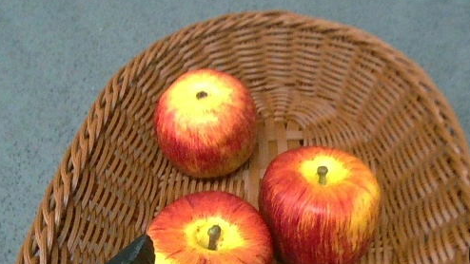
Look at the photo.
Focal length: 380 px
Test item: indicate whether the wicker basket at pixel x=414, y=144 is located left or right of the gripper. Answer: right
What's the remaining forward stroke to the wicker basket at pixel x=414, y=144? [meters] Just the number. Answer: 0.158
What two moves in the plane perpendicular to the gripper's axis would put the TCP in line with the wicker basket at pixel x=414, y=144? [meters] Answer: right 0.092, down 0.054
